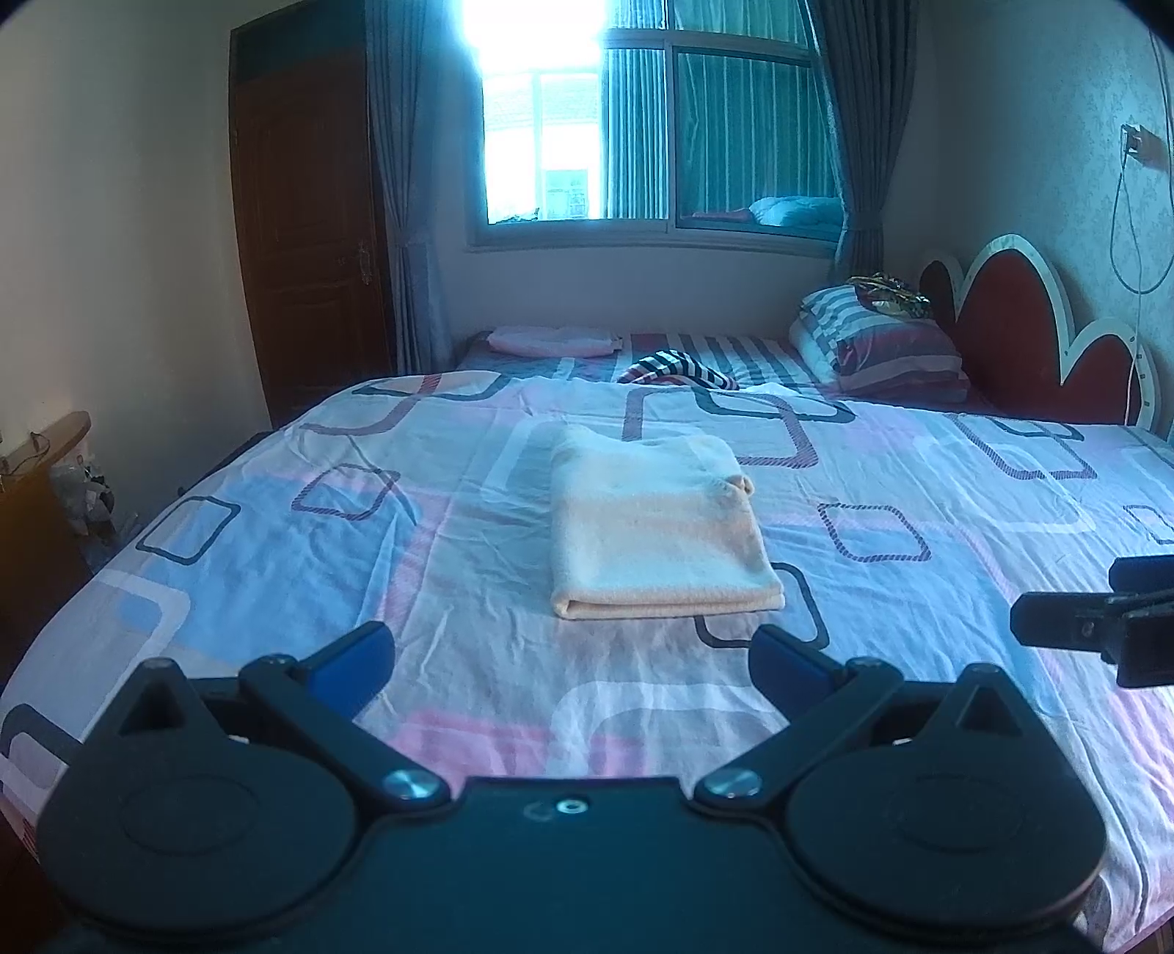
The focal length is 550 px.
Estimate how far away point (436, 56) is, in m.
1.674
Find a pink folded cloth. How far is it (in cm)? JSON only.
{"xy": [552, 340], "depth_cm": 207.9}
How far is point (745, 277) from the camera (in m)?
2.135
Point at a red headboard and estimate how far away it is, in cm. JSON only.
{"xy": [1028, 324], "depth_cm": 125.3}
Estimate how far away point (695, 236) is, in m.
2.106
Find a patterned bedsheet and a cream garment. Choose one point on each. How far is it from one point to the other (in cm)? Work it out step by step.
Patterned bedsheet: pixel (308, 558), depth ≈ 46.6 cm
Cream garment: pixel (654, 526), depth ≈ 47.2 cm
Offset across the image ≈ 31.8 cm
Depth offset = 47.2 - 46.6 = 0.6 cm
Total distance = sqrt(offset across the image^2 + depth offset^2) = sqrt(31.8^2 + 0.6^2) = 31.8 cm
